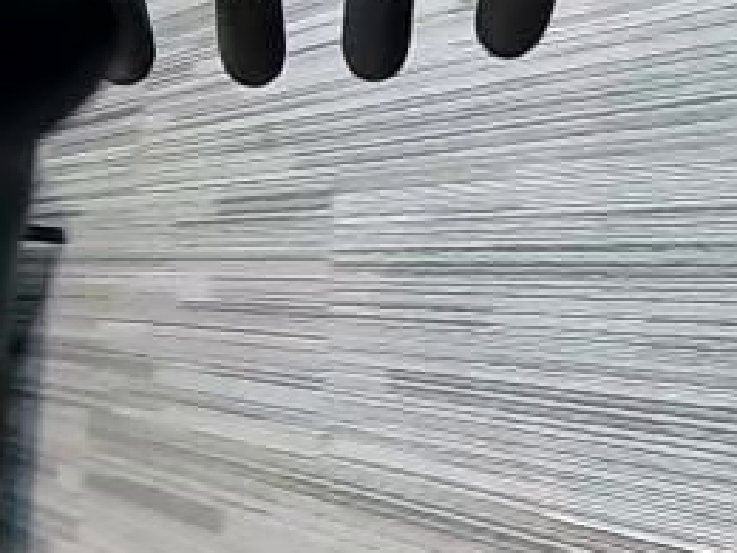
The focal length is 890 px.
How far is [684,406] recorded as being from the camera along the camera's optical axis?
27.24 inches

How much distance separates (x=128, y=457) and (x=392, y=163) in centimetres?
53.0

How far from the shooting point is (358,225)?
90.2cm

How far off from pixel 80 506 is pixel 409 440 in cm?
56.5

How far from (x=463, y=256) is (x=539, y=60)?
0.178 meters

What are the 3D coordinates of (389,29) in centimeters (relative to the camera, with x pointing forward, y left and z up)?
(17.7, -0.4, 4.9)

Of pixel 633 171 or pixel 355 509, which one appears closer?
pixel 633 171

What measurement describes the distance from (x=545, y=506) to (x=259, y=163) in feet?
1.567

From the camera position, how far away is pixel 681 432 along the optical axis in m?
0.692

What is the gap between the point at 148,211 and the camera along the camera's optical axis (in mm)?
1133

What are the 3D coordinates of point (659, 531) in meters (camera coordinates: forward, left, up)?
(0.694, -0.202, -0.181)

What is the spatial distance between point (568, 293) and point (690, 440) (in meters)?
0.140

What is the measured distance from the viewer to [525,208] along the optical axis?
2.573 ft

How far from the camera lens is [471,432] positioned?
0.800m

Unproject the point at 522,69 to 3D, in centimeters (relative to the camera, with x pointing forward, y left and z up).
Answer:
(79.6, -12.8, 17.9)

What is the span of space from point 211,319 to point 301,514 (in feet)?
0.833

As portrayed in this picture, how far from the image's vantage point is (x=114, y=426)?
1.140m

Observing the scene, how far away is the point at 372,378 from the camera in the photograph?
2.861 feet

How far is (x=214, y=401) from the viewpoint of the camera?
1016 millimetres
